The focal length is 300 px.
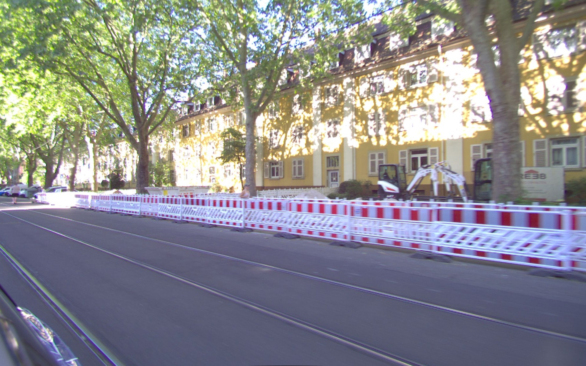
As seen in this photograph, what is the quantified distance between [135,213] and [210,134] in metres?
22.5

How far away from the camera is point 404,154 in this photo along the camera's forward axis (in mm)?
21419

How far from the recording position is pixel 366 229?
885cm

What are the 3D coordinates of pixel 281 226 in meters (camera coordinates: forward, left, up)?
(9.35, 0.22, -1.33)

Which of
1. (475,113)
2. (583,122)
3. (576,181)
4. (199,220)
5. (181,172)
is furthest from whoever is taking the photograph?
(181,172)

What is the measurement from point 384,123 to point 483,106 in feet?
20.4

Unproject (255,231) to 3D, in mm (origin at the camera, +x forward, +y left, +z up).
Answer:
(10371, 1121, -1627)

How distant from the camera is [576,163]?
1595 cm

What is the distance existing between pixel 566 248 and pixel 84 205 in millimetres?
25718

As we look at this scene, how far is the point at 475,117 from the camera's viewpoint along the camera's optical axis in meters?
18.6

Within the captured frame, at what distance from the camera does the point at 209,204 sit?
1161cm

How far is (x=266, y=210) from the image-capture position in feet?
32.0

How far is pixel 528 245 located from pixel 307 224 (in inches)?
238

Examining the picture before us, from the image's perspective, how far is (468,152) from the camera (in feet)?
62.0

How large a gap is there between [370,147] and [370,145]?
0.22 metres

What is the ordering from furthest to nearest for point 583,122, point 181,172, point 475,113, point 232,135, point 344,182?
point 181,172
point 232,135
point 344,182
point 475,113
point 583,122

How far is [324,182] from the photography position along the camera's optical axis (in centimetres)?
2592

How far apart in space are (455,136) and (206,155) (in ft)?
91.5

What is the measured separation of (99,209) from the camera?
19.7m

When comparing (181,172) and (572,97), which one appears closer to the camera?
(572,97)

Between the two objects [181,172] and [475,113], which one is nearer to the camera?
[475,113]

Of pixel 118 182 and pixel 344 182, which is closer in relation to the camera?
pixel 344 182

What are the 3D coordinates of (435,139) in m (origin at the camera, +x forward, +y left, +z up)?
(20.16, -9.71, 2.75)
